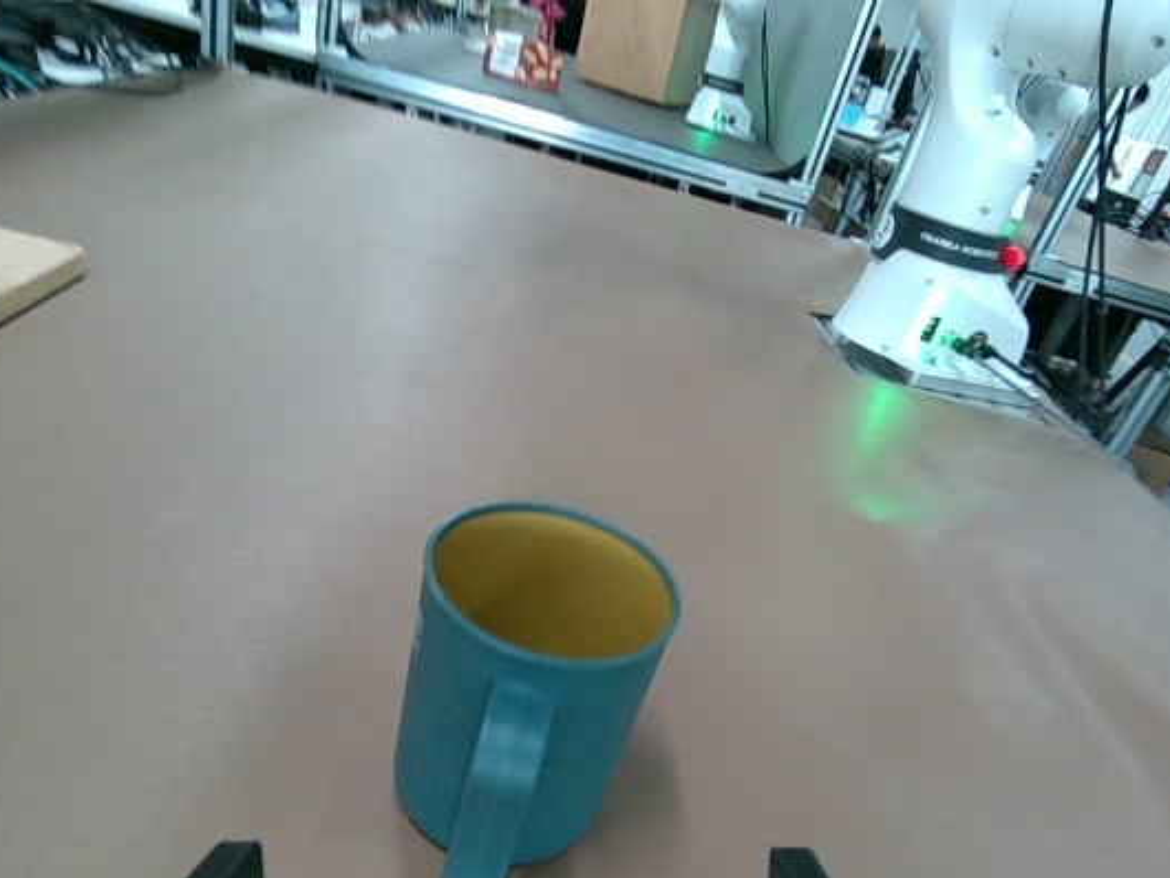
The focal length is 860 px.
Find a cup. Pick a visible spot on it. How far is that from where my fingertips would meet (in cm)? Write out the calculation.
Where the fingertips would meet: pixel (520, 861), depth: about 16.4 cm
Cup: pixel (550, 612), depth: about 30.7 cm
Forward = object depth - fingertip depth = 30.7 - 16.4 = 14.3 cm
Right of the fingertips: about 0.2 cm
Down from the fingertips: about -3.6 cm
Total distance = sqrt(forward^2 + right^2 + down^2) = sqrt(14.3^2 + 0.2^2 + (-3.6)^2) = 14.7 cm
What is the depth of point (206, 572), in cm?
36.9
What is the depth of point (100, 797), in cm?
26.9
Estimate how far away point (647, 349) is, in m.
0.759
